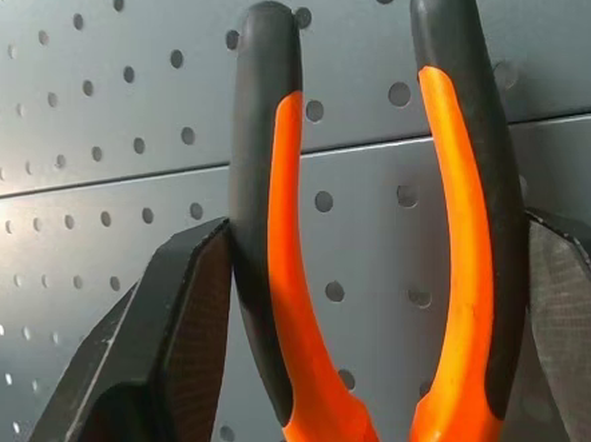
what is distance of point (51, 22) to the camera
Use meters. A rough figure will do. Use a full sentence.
Point (51, 22) sits 0.21 meters from the camera.

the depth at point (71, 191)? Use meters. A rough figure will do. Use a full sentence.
Point (71, 191) is at a depth of 0.22 meters.

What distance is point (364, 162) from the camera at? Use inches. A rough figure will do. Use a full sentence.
Point (364, 162) lies at roughly 6 inches from the camera.

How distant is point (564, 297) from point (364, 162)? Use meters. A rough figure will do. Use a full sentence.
The Euclidean distance from point (364, 162) to point (564, 297) measures 0.07 meters.

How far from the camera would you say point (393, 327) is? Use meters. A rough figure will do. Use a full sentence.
From the lens, point (393, 327) is about 0.15 meters away.

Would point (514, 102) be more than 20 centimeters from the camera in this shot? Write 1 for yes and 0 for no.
0

